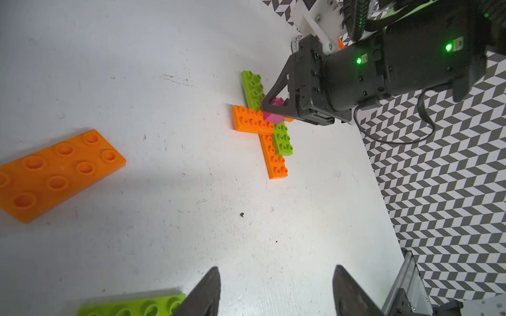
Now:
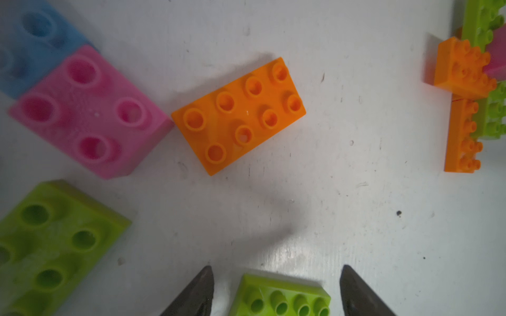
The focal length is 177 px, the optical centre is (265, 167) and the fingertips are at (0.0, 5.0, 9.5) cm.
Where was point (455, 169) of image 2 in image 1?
[273, 176]
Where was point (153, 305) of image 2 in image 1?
out of view
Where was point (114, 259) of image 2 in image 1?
out of view
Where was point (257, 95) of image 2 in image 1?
[68, 154]
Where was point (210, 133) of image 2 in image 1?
[16, 187]
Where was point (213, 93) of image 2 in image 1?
[19, 159]
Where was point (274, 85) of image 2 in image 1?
[88, 146]
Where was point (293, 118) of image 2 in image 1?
[113, 165]
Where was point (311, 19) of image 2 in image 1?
[124, 105]
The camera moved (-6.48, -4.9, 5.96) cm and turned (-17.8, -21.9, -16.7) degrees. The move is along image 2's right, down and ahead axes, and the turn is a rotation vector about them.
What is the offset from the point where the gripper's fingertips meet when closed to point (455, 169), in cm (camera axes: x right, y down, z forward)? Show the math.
Match in image 1: (273, 176)
Lens distortion: small
Corrected for the turn = (273, 176) rotated by (17.8, 21.9, 16.7) degrees = (352, 131)
Shift in x = 352 - 455 = -103 px
Pixels from centre = 352 - 265 = 87 px
Depth = (focal length * move right - pixels from centre * move ahead) / shift = (177 * (-6.48) - 87 * 5.96) / (-103) = (-1146.96 - 518.52) / (-103) = -1665.48 / (-103) = 16.2 cm
Right of the camera = (x - centre x) * depth / focal length = (455 - 265) * 16.2 / 177 = 17.4 cm
Down from the camera = (y - centre y) * depth / focal length = (169 - 167) * 16.2 / 177 = 0.2 cm
From the fingertips = (right, down, depth) - fingertips = (17.4, 0.2, 16.2) - (0.0, 5.0, 9.5) = (17.4, -4.8, 6.7) cm
Between the fingers? no
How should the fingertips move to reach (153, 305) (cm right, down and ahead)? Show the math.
Match in image 1: out of view, so can't triangulate
Depth: about 8.9 cm
Right of the camera: about -5.7 cm
Down from the camera: about 6.5 cm
From the fingertips = (right, down, depth) - fingertips = (-5.7, 6.5, 8.9) - (0.0, 5.0, 9.5) = (-5.7, 1.5, -0.6) cm
Between the fingers? no
